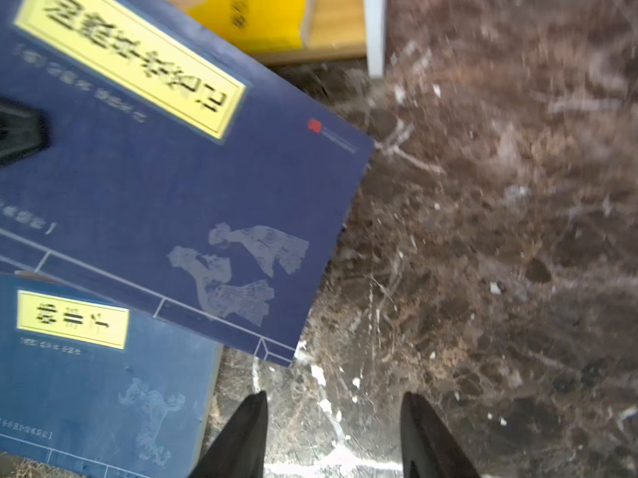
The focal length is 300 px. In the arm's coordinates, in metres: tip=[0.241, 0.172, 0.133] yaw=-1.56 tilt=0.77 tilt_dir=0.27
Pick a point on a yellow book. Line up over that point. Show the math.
Yellow book: pixel (253, 4)
Going straight down, the gripper lands at: (370, 365)
Error right in the image ≈ -0.079 m
Error up in the image ≈ 0.268 m
Image right, in the arm's axes = (cos(yaw), sin(yaw)) = (cos(-1.56), sin(-1.56)) = (0.011, -1.000)
Image up, in the arm's axes = (-sin(yaw), cos(yaw)) = (1.000, 0.011)
Move = error right × image right + error up × image up = -0.079 × (0.011, -1.000) + 0.268 × (1.000, 0.011) = (0.267, 0.082) m
New position = tip + move = (0.241, 0.172) + (0.267, 0.082) = (0.508, 0.254) m
Length of the move = √(0.267² + 0.082²) = 0.279 m
Already lined up (within 0.02 m)? 0.279 ≥ 0.02, so no
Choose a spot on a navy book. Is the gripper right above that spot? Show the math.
Navy book: pixel (180, 202)
Going straight down, the gripper lands at: (370, 365)
Error right in the image ≈ -0.077 m
Error up in the image ≈ 0.080 m
Image right, in the arm's axes = (cos(yaw), sin(yaw)) = (cos(-1.56), sin(-1.56)) = (0.011, -1.000)
Image up, in the arm's axes = (-sin(yaw), cos(yaw)) = (1.000, 0.011)
Move = error right × image right + error up × image up = -0.077 × (0.011, -1.000) + 0.080 × (1.000, 0.011) = (0.079, 0.078) m
New position = tip + move = (0.241, 0.172) + (0.079, 0.078) = (0.320, 0.250) m
Length of the move = √(0.079² + 0.078²) = 0.111 m
Lined up (within 0.02 m)? 0.111 ≥ 0.02, so no
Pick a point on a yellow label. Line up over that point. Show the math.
Yellow label: pixel (70, 15)
Going straight down, the gripper lands at: (370, 365)
Error right in the image ≈ -0.108 m
Error up in the image ≈ 0.149 m
Image right, in the arm's axes = (cos(yaw), sin(yaw)) = (cos(-1.56), sin(-1.56)) = (0.011, -1.000)
Image up, in the arm's axes = (-sin(yaw), cos(yaw)) = (1.000, 0.011)
Move = error right × image right + error up × image up = -0.108 × (0.011, -1.000) + 0.149 × (1.000, 0.011) = (0.148, 0.110) m
New position = tip + move = (0.241, 0.172) + (0.148, 0.110) = (0.389, 0.282) m
Length of the move = √(0.148² + 0.110²) = 0.184 m
Already lined up (within 0.02 m)? 0.184 ≥ 0.02, so no
